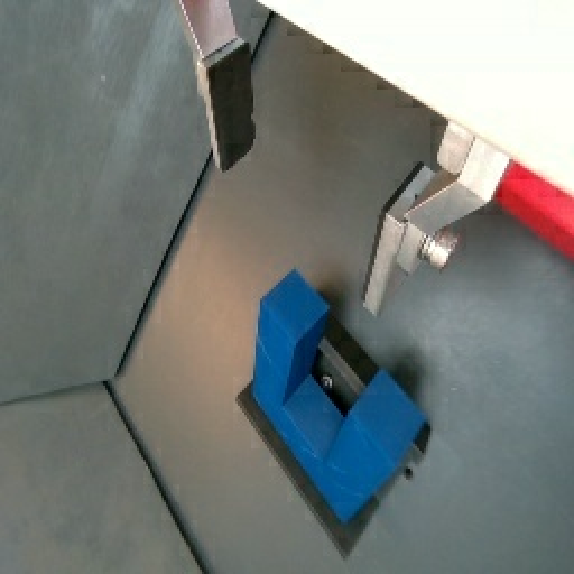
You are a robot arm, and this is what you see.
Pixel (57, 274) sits 14.0 inches from the camera.
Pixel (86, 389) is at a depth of 16.2 inches.
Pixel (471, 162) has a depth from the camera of 3.4 inches.
